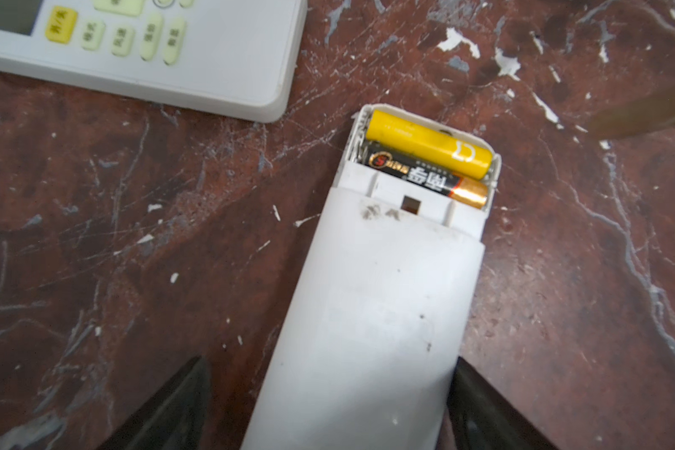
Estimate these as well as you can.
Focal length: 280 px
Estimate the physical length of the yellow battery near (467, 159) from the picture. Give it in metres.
0.041 m

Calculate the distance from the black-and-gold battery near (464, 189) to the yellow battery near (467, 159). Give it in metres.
0.009 m

